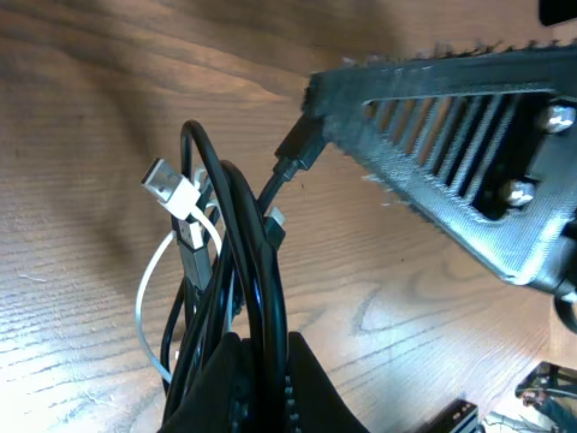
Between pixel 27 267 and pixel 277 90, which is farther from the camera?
pixel 277 90

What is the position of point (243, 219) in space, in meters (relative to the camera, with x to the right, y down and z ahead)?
(-0.011, 0.001, 0.095)

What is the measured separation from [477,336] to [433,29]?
16.48 inches

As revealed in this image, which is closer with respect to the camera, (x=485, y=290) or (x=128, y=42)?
(x=128, y=42)

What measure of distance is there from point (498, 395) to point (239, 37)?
0.667 meters

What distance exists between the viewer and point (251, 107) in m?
0.291

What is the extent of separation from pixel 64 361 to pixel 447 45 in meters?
0.505

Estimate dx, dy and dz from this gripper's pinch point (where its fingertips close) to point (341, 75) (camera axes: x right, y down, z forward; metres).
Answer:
(0.022, -0.073, 0.014)

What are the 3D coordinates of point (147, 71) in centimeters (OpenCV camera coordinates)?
(-8.8, -9.0, 23.7)

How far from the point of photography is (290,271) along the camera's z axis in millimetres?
325

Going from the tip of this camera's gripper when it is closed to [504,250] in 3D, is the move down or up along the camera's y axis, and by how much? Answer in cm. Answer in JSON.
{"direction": "up", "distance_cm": 2.4}

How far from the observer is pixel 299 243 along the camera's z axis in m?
0.331

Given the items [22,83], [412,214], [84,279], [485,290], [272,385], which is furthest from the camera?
[485,290]

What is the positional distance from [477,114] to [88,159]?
19.9 cm

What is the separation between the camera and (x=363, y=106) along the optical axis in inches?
4.30

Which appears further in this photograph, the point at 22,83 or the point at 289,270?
the point at 289,270

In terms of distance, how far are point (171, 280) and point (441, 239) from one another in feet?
1.168

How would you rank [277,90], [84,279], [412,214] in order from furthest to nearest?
[412,214] → [277,90] → [84,279]

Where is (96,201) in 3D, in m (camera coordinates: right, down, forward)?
(-0.112, -0.009, 0.221)

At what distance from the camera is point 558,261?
109 millimetres

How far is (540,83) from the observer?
9.9 centimetres

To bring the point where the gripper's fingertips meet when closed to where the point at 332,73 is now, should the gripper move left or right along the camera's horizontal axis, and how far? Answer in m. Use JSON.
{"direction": "right", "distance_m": 0.019}

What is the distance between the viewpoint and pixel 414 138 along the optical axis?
10.8cm

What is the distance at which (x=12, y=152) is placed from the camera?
0.629 feet

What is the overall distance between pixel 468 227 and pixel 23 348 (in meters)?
0.222

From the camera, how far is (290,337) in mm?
90

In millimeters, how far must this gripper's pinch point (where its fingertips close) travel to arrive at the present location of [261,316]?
14
